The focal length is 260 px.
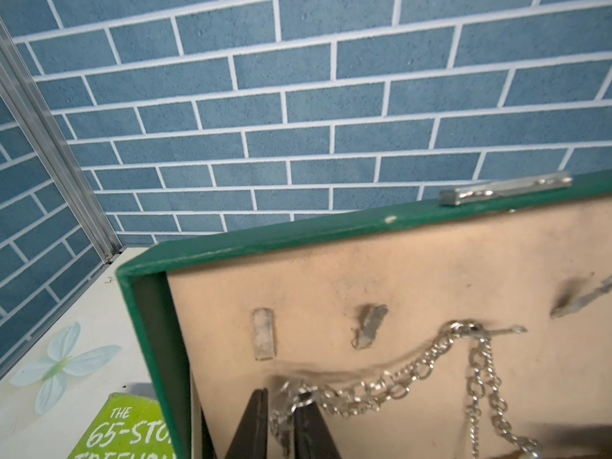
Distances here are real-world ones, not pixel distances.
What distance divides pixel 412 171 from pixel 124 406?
41.0cm

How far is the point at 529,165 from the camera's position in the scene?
370 mm

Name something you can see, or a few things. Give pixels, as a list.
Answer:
- jewelry box [320,230]

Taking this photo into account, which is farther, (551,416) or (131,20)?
(131,20)

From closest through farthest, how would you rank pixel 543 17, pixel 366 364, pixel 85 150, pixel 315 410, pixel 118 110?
pixel 315 410
pixel 366 364
pixel 543 17
pixel 118 110
pixel 85 150

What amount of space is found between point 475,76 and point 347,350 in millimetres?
337

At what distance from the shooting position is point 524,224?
0.302ft

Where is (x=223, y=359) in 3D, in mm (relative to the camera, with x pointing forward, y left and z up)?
(91, 31, -46)

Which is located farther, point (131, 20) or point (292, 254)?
point (131, 20)

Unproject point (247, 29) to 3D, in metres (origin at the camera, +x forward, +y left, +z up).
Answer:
(0.298, 0.068, 0.210)

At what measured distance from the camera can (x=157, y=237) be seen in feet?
1.568

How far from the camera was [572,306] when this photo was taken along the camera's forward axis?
10.2 cm

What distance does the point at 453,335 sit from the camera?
10.0 cm

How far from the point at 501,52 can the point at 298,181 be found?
0.839 ft

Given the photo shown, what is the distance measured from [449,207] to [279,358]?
0.076 m

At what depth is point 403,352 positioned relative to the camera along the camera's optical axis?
10.1cm

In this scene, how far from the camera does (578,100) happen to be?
329 mm

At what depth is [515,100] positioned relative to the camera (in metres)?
0.327
